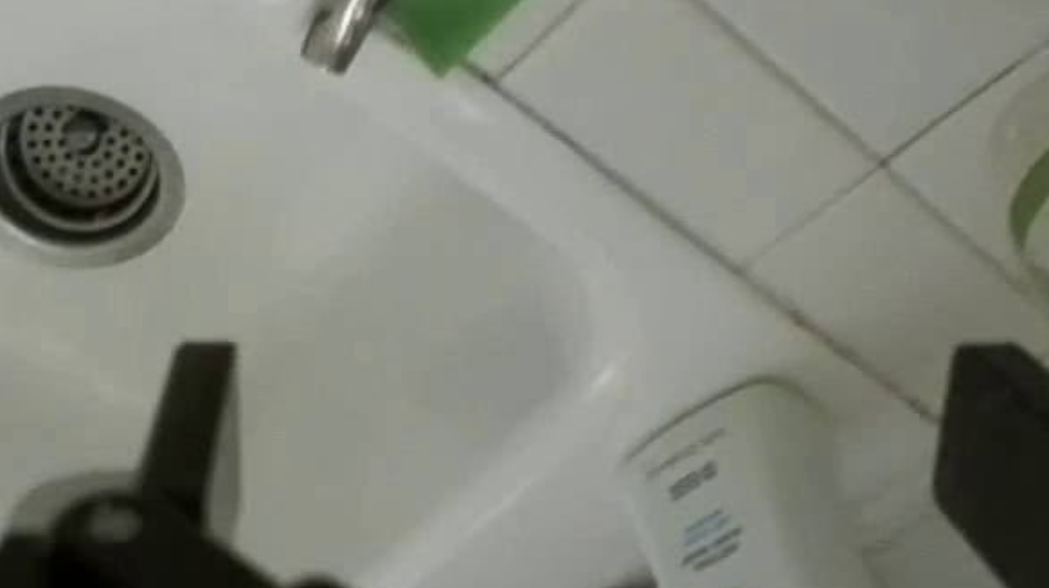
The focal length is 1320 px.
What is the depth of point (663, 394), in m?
0.46
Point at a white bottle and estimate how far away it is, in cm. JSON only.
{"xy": [731, 490], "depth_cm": 44.0}
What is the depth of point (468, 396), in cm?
53.1
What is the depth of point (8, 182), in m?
0.64
